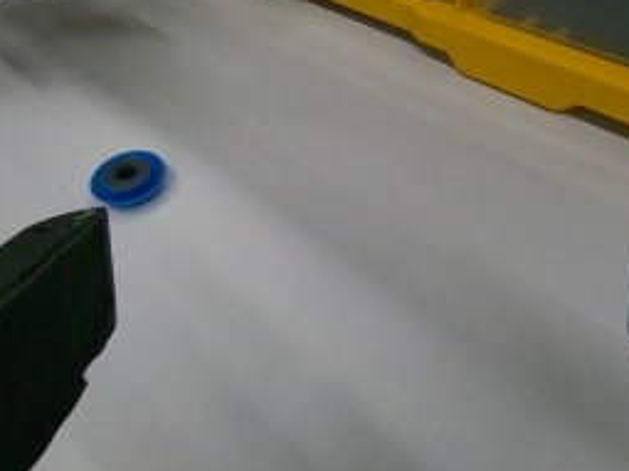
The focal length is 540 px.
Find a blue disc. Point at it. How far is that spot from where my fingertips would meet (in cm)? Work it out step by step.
Where the fingertips would meet: pixel (359, 216), depth ≈ 11.2 cm
Blue disc: pixel (127, 178), depth ≈ 21.7 cm
Forward = object depth - fingertip depth = 21.7 - 11.2 = 10.5 cm
Right of the fingertips ≈ -8.6 cm
Down from the fingertips ≈ -0.9 cm
Distance = √(forward² + right² + down²) = √(10.5² + (-8.6)² + (-0.9)²) = 13.6 cm
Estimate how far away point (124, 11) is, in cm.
32.1
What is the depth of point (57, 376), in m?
0.073
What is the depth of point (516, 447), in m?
0.140
